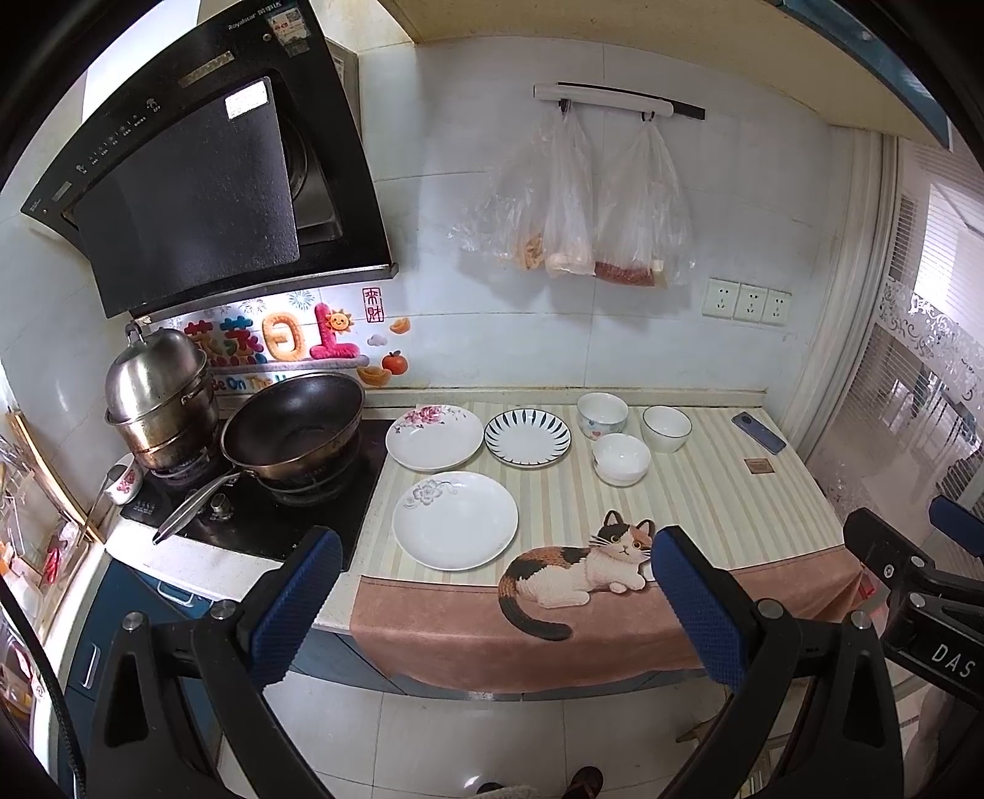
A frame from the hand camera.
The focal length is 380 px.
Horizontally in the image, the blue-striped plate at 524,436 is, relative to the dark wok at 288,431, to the right.
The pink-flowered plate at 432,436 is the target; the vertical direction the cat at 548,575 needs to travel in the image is up.
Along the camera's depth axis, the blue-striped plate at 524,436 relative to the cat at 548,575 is farther.
